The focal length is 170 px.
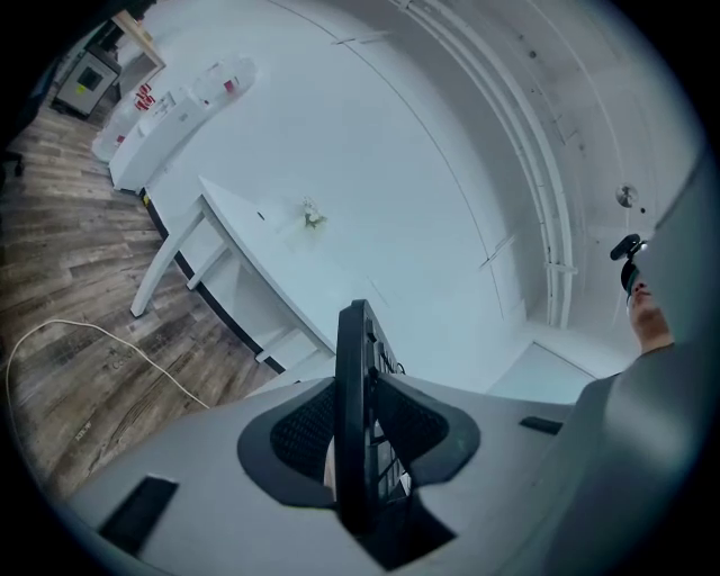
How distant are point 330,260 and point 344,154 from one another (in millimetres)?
789

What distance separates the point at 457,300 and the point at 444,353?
61.0 centimetres

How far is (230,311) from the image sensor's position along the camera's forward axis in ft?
3.720

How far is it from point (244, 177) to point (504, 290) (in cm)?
277.8

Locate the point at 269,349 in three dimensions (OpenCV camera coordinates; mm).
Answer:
(-742, 485, 1237)

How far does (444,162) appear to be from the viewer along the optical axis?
1195 millimetres

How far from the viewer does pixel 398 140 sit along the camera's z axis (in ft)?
3.535

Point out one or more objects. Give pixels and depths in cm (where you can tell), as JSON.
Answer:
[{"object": "keyboard", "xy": [357, 416]}, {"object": "desk", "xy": [275, 270], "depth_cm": 61.3}]

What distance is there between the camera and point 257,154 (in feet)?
2.933

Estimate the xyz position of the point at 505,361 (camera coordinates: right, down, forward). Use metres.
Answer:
(2.305, 1.154, 2.107)

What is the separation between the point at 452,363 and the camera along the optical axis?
1768 millimetres

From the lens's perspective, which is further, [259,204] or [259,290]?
[259,290]

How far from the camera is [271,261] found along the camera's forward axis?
639 mm

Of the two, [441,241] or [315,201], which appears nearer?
[315,201]

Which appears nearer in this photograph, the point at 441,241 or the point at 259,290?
the point at 259,290

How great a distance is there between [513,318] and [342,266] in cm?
243.6

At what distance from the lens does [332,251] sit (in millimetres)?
1188

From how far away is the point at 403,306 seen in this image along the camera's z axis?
1.424 meters
